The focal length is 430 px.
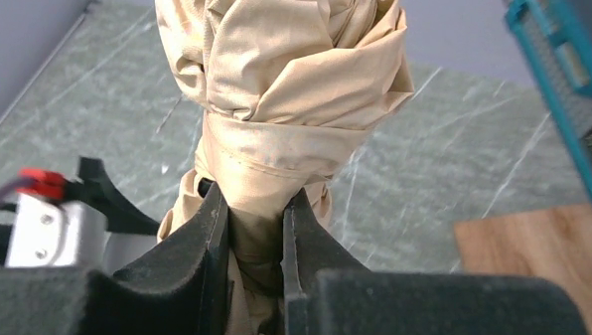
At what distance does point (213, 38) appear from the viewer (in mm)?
105

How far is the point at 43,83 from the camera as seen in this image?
28.40 inches

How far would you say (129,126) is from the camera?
64.2 cm

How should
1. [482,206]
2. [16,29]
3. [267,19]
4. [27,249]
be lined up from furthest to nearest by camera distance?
1. [16,29]
2. [482,206]
3. [27,249]
4. [267,19]

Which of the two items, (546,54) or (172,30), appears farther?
(546,54)

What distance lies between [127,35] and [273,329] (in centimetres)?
73.3

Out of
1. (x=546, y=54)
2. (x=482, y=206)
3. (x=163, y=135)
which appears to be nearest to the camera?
(x=546, y=54)

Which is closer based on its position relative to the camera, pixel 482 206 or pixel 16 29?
pixel 482 206

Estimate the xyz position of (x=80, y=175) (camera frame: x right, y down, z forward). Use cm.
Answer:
(-16.4, 0.6, 32.1)

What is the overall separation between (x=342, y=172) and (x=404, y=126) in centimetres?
10.2

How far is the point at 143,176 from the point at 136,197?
0.03 m

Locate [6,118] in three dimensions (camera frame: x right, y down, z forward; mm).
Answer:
(-490, -82, 700)

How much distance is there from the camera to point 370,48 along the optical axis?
0.10 m

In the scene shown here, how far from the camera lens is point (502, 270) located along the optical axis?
1.493 ft

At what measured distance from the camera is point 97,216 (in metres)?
0.27

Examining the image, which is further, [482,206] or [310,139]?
[482,206]

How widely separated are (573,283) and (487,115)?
8.32 inches

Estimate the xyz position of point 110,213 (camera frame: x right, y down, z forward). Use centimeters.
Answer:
(-16.1, 3.9, 36.9)

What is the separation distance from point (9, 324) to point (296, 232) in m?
0.07

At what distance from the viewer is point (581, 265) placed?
17.48 inches

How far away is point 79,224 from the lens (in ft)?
0.82

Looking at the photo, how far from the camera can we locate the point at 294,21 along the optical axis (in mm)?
99

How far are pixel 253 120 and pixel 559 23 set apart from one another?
0.572 feet
